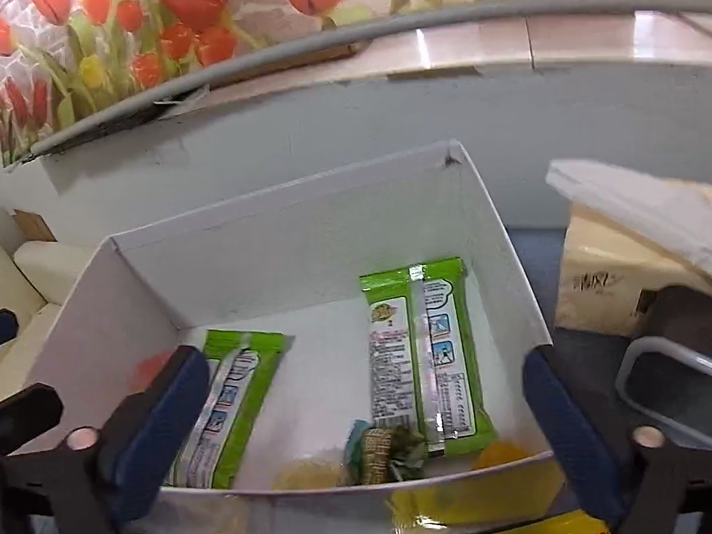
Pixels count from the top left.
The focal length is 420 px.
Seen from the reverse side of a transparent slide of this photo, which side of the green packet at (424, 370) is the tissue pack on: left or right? Left.
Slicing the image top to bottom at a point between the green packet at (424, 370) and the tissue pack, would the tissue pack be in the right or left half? Right.
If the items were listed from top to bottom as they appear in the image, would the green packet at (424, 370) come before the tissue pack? No.
